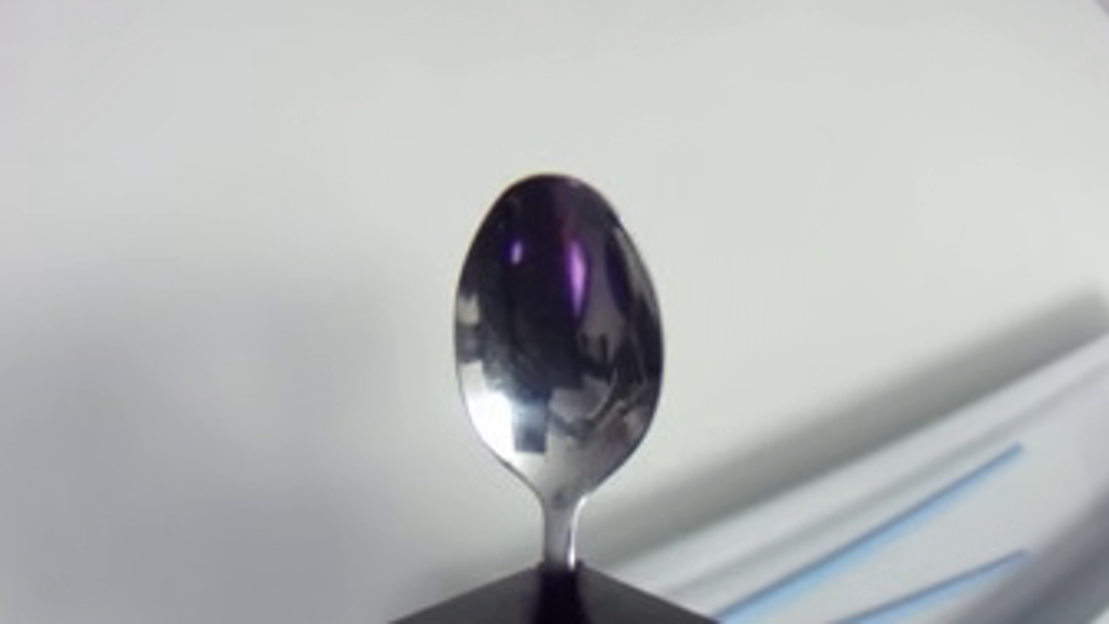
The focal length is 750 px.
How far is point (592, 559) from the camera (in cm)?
22.1
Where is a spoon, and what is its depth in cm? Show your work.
Location: (556, 295)
Edge pixels: (460, 373), (658, 373)
Size in the image = 658 − 460 = 198 px
True size ≈ 2.7 cm
Distance from the camera = focal length × true size / size in the image = 750 × 2.7 / 198 = 10.2 cm
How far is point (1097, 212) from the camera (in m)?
0.345
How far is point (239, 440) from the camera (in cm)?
21.2
